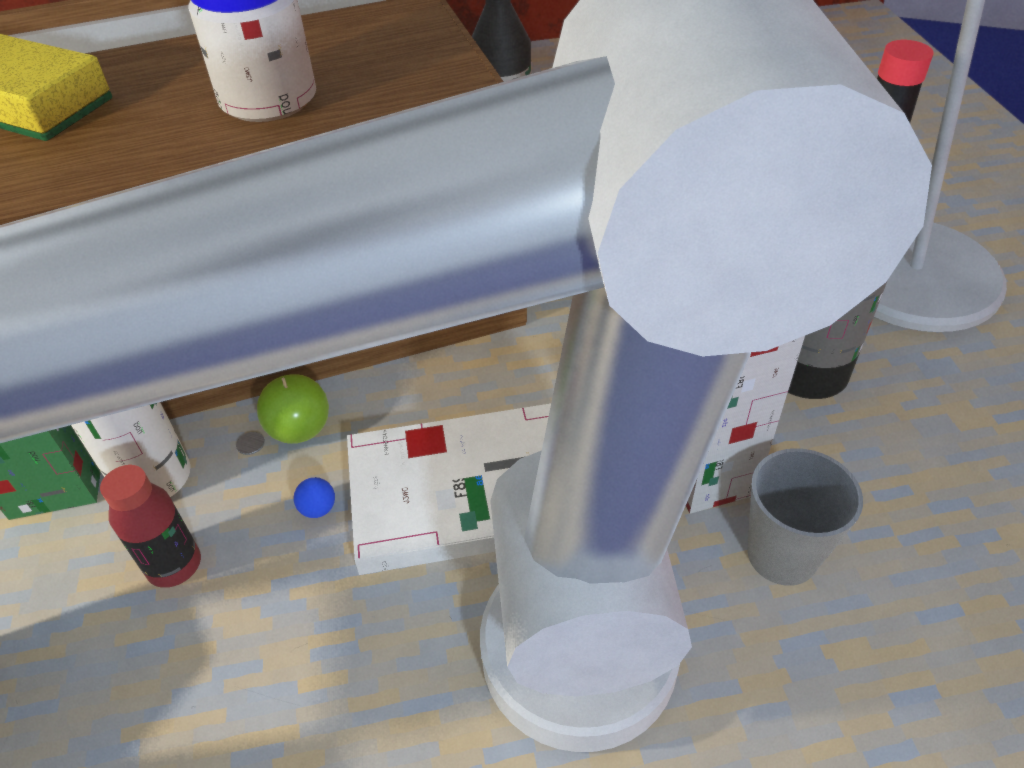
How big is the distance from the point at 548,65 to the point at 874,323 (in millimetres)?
611

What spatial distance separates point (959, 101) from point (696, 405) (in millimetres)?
504

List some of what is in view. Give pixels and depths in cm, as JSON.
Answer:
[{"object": "bottle", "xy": [150, 527], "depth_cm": 59.2}, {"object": "ball", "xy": [314, 497], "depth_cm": 66.1}]

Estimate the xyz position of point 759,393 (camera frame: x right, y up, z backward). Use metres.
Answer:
(0.170, -0.007, -0.583)

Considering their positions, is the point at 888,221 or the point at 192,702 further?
the point at 192,702

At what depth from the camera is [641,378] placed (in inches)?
13.33

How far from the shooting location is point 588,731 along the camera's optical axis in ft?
1.73

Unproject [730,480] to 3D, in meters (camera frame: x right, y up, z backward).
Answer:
(0.168, -0.074, -0.655)

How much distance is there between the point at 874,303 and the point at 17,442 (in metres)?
0.67

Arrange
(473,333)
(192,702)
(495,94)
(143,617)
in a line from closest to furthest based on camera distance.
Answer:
(495,94)
(192,702)
(143,617)
(473,333)

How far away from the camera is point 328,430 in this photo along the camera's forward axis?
745mm

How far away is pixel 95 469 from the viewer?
2.328 ft

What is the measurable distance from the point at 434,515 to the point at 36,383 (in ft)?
1.27

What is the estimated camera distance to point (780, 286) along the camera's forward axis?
28.2cm

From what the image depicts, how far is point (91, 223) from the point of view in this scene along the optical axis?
29.2 cm

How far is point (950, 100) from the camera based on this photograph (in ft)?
2.26

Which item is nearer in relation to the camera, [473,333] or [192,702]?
[192,702]

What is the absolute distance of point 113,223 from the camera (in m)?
0.29
